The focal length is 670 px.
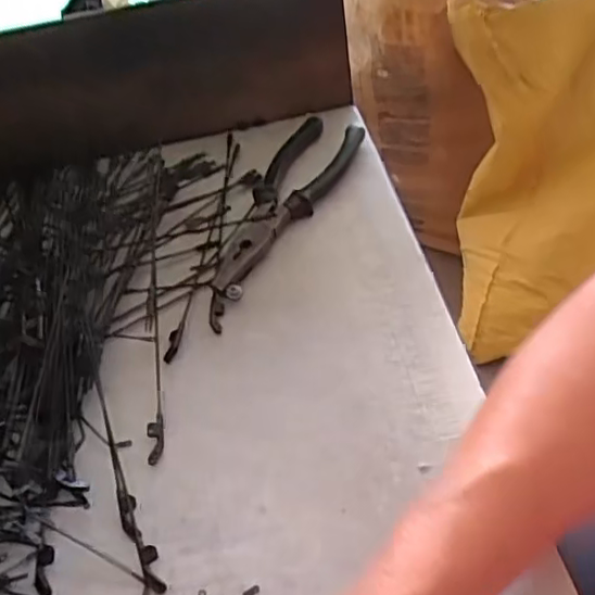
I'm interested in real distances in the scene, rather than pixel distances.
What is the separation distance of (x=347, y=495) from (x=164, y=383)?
125mm

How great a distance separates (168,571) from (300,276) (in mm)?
193

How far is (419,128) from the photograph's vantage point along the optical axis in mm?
1141

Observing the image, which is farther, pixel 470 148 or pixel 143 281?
pixel 470 148

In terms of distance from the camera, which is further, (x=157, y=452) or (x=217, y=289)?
(x=217, y=289)

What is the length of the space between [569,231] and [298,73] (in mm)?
642

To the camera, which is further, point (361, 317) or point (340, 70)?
point (340, 70)

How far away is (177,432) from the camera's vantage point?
1.204 feet

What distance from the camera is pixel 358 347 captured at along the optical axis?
0.40 m

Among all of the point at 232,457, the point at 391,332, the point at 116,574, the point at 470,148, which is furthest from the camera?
the point at 470,148

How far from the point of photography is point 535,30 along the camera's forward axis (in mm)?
875

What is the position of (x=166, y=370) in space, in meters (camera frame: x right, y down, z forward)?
(-0.076, 0.042, 0.393)

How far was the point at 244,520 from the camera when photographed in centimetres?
33.0

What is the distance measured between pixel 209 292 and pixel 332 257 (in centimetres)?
8.4

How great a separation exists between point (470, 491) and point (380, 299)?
0.19 m

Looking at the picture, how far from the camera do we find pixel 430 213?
4.287ft

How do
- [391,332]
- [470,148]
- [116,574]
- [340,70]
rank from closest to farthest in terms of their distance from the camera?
[116,574]
[391,332]
[340,70]
[470,148]

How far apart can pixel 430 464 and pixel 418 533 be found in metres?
0.11

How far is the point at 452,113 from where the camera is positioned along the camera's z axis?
108.3 cm

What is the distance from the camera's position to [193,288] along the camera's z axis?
0.44m

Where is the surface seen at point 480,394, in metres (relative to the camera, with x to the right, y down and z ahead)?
(0.096, 0.051, 0.352)

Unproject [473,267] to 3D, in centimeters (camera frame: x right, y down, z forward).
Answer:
(32.0, -5.4, 121.9)

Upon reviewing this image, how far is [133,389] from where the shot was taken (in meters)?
0.39
